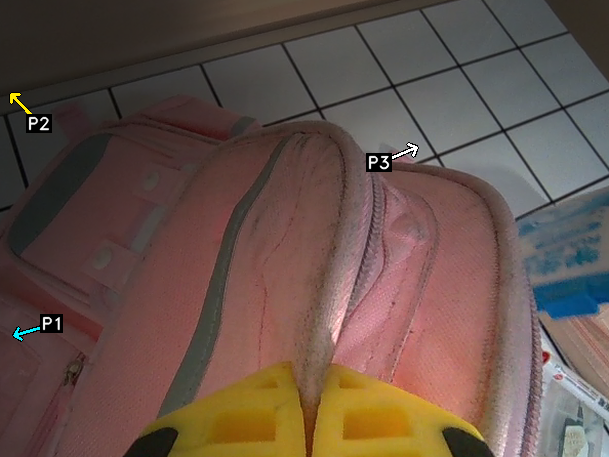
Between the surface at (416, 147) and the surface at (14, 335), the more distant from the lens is the surface at (416, 147).
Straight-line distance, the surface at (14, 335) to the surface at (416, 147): 0.42 m.
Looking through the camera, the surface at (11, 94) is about 0.40 m away.
